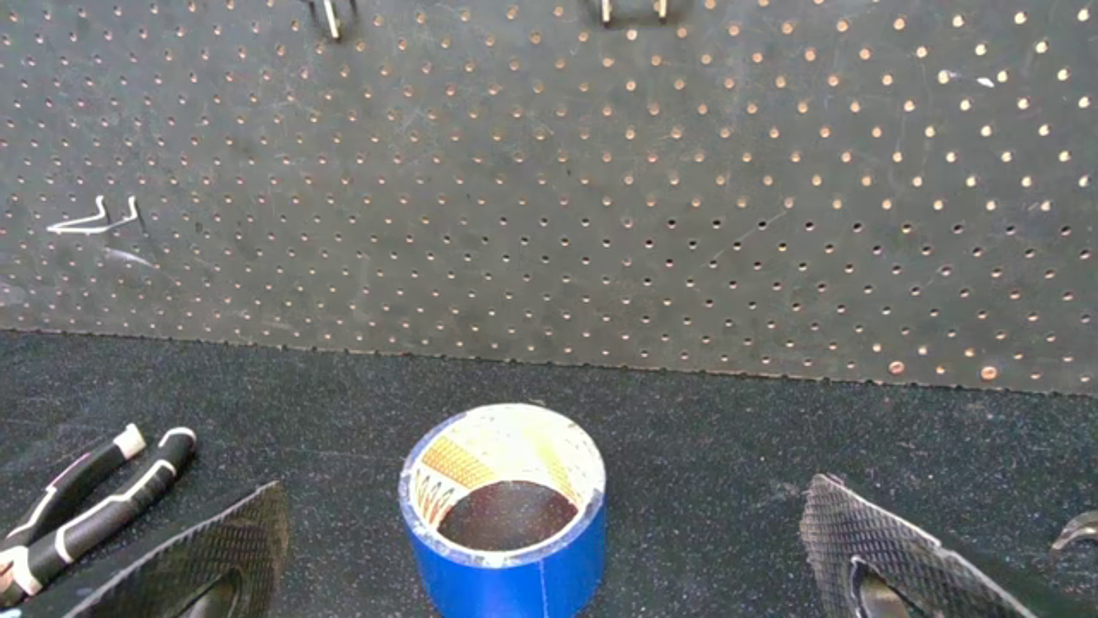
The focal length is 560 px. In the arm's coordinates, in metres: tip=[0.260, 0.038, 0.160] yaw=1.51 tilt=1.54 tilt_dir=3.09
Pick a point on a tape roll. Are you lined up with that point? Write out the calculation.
Tape roll: at (505, 472)
Spot straight below the gripper: below the image
Error right in the image ≈ -0.033 m
Error up in the image ≈ 0.147 m
Image right, in the arm's axes = (cos(yaw), sin(yaw)) = (cos(1.51), sin(1.51)) = (0.061, 0.998)
Image up, in the arm's axes = (-sin(yaw), cos(yaw)) = (-0.998, 0.061)
Move = error right × image right + error up × image up = -0.033 × (0.061, 0.998) + 0.147 × (-0.998, 0.061) = (-0.149, -0.024) m
Goal = tip + move = (0.260, 0.038) + (-0.149, -0.024) = (0.111, 0.014) m
Length of the move = √((-0.149)² + (-0.024)²) = 0.151 m
Lined up (within 0.02 m)? 0.151 ≥ 0.02, so no
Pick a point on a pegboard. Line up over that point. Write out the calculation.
Pegboard: at (760, 186)
Spot straight below the gripper: below the image
Error right in the image ≈ 0.112 m
Error up in the image ≈ 0.238 m
Image right, in the arm's axes = (cos(yaw), sin(yaw)) = (cos(1.51), sin(1.51)) = (0.061, 0.998)
Image up, in the arm's axes = (-sin(yaw), cos(yaw)) = (-0.998, 0.061)
Move = error right × image right + error up × image up = 0.112 × (0.061, 0.998) + 0.238 × (-0.998, 0.061) = (-0.231, 0.126) m
Goal = tip + move = (0.260, 0.038) + (-0.231, 0.126) = (0.029, 0.164) m
Length of the move = √((-0.231)² + 0.126²) = 0.263 m
Already lined up (within 0.02 m)? 0.263 ≥ 0.02, so no
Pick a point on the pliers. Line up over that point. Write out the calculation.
Pliers: at (47, 541)
Spot straight below the gripper: below the image
Error right in the image ≈ -0.253 m
Error up in the image ≈ 0.103 m
Image right, in the arm's axes = (cos(yaw), sin(yaw)) = (cos(1.51), sin(1.51)) = (0.061, 0.998)
Image up, in the arm's axes = (-sin(yaw), cos(yaw)) = (-0.998, 0.061)
Move = error right × image right + error up × image up = -0.253 × (0.061, 0.998) + 0.103 × (-0.998, 0.061) = (-0.118, -0.246) m
Goal = tip + move = (0.260, 0.038) + (-0.118, -0.246) = (0.142, -0.208) m
Length of the move = √((-0.118)² + (-0.246)²) = 0.273 m
Already lined up (within 0.02 m)? 0.273 ≥ 0.02, so no
